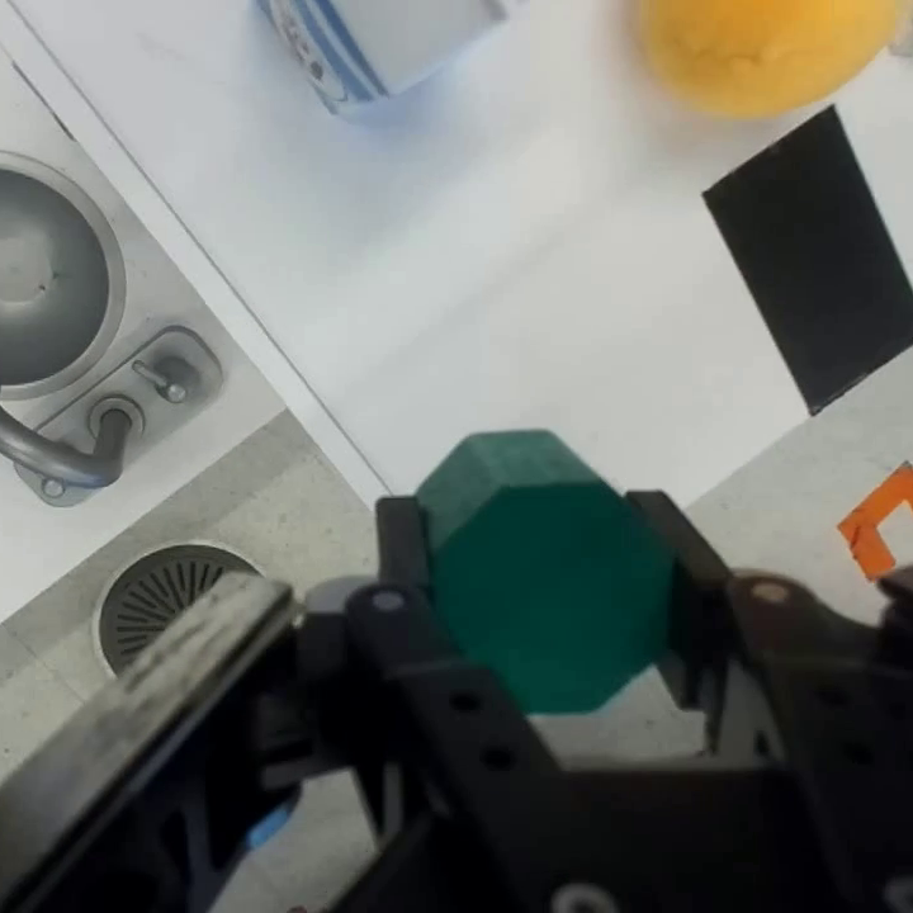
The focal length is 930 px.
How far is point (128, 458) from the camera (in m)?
0.660
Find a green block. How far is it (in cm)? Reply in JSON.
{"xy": [552, 585], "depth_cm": 14.7}
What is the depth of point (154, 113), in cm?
25.3
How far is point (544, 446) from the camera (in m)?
0.171
